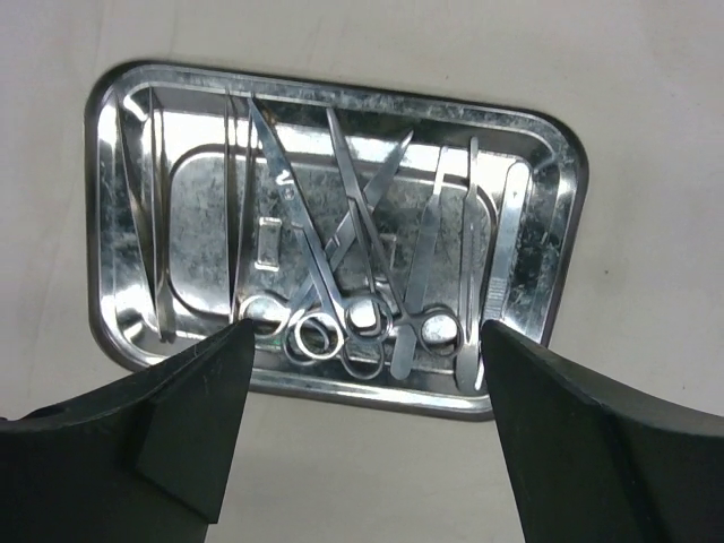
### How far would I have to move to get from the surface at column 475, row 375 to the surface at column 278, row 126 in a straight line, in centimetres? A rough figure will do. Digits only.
17

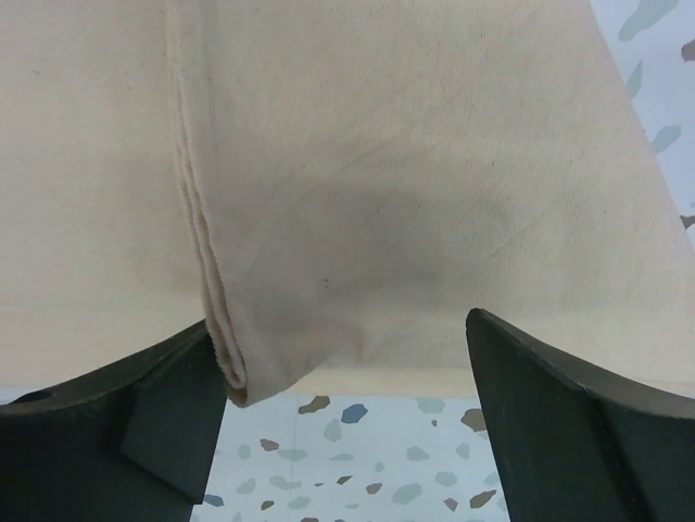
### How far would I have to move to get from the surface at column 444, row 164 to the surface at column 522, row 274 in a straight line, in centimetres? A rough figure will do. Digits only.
6

